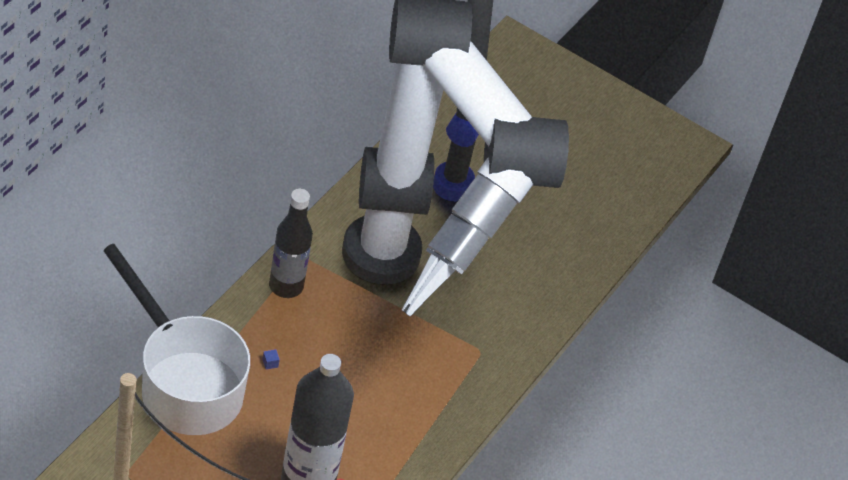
Question: Note to self: check how much farther point (36, 102) is from the camera than point (475, 210). Use metres. Use a full sentence.
Answer: The depth of point (36, 102) exceeds that of point (475, 210) by 1.51 m.

Question: Is distance camera to the bottle at (318, 423) smaller than 7 m? Reply YES or NO.
Answer: YES.

Question: the depth at point (279, 321)? Use metres. Use a full sentence.
Answer: Point (279, 321) sits 3.69 m from the camera.

Question: The cube at (270, 359) — depth? Use metres. Use a full sentence.
Answer: Looking through the camera, the cube at (270, 359) is about 3.61 m away.

Question: What's the camera's distance to point (509, 76)? Use metres. Use a full sentence.
Answer: In this image, the depth of point (509, 76) is roughly 4.15 m.

Question: Depth reading at the pot at (188, 365)? Use metres. Use a full sentence.
Answer: Measured from the camera, the pot at (188, 365) is 3.60 m away.

Question: Camera-to-point (487, 101) range? Use metres. Use a full sentence.
Answer: The distance between the lens and point (487, 101) is 3.32 m.

